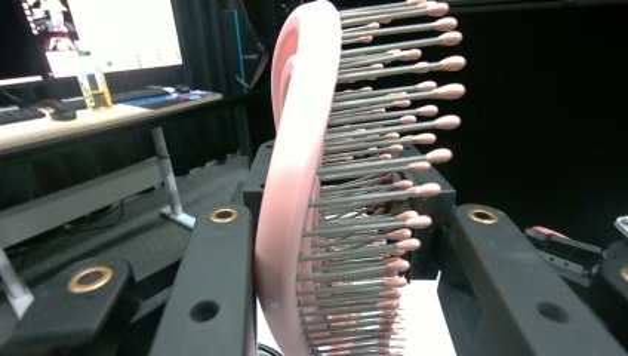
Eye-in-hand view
(1) Let me know whether the brush at (296,184) is farther from the camera than 3 cm. Return a boolean.
Solution: true
(2) Let me know whether the spot at pixel (202,88) is farther from the camera than 500 cm. Return a boolean.
Solution: false
(3) Let me know whether the spot at pixel (153,92) is farther from the camera than 300 cm. Return a boolean.
Solution: false
(4) Let me know whether the spot at pixel (132,168) is farther from the camera than 100 cm. Return a boolean.
Solution: true
(5) Let me know whether the spot at pixel (145,116) is farther from the camera than 50 cm. Return a boolean.
Solution: true
(6) Let me know whether the spot at pixel (570,77) is farther from the camera than 50 cm. Return a boolean.
Solution: true
(7) At what distance from the camera does the spot at pixel (188,18) appear?
Solution: approximately 210 cm
(8) Please determine how far apart the brush at (296,184) and the spot at pixel (570,77) are.
Solution: approximately 107 cm
